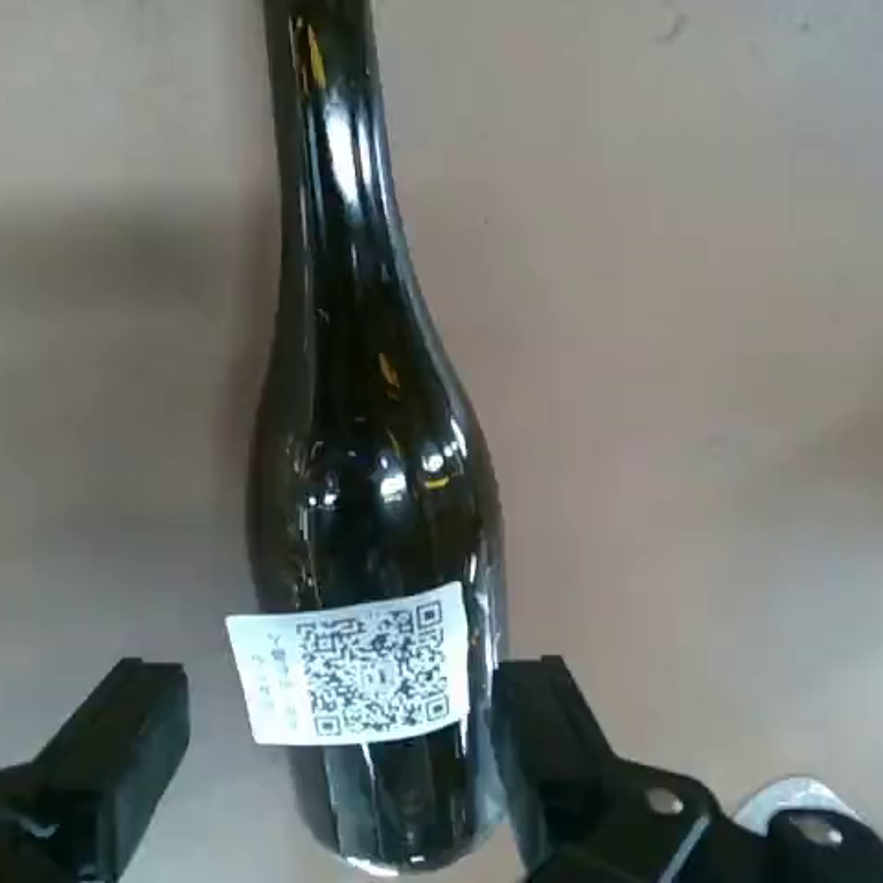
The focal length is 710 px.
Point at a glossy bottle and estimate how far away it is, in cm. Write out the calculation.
Position in the image: (374, 497)
Opposite edges: (255, 438), (479, 429)
Size in pixels = √((479 - 255)² + (438 - 429)²) = 224 px
Real size ≈ 7.0 cm
Distance from the camera = focal length · real size / size in pixels = 710 · 7.0 / 224 = 22.2 cm
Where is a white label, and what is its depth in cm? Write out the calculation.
Position in the image: (361, 672)
Opposite edges: (244, 688), (466, 655)
Size in pixels = √((466 - 244)² + (688 - 655)²) = 224 px
Real size ≈ 6.9 cm
Distance from the camera = focal length · real size / size in pixels = 710 · 6.9 / 224 = 21.9 cm
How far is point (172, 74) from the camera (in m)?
0.207
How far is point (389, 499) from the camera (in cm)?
20.6
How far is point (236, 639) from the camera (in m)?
0.215
